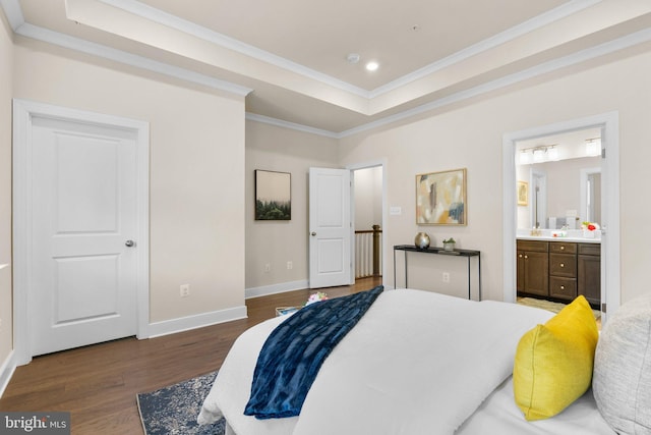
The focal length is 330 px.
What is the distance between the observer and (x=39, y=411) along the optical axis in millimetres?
1957

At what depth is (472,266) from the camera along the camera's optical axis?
12.8 feet

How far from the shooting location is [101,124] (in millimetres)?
2916

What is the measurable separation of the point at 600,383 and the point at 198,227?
331 centimetres

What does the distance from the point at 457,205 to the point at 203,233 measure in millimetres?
2973

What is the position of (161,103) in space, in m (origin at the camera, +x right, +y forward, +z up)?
(-1.61, 3.21, 1.11)

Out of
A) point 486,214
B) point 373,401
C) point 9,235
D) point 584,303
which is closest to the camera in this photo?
point 373,401

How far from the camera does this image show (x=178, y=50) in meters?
3.01

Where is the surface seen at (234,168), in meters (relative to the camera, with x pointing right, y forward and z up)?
(-1.02, 3.69, 0.55)

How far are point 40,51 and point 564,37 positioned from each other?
172 inches

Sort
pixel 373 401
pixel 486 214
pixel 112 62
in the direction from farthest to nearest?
pixel 486 214 > pixel 112 62 > pixel 373 401

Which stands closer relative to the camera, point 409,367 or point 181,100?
point 409,367

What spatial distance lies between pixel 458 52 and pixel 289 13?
1865mm

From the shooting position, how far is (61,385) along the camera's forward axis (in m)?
2.26

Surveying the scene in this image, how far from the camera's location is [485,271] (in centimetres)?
377

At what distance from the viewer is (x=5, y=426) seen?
1.71 metres

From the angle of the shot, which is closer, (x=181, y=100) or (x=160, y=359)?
(x=160, y=359)

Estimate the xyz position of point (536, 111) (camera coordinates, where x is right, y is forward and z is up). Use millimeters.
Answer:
(2140, 3330, 1073)

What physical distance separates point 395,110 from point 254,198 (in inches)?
90.6

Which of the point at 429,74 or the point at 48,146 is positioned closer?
the point at 48,146

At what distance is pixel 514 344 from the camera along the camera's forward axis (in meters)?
1.28

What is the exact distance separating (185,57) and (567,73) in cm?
360

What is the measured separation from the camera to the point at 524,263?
15.4ft
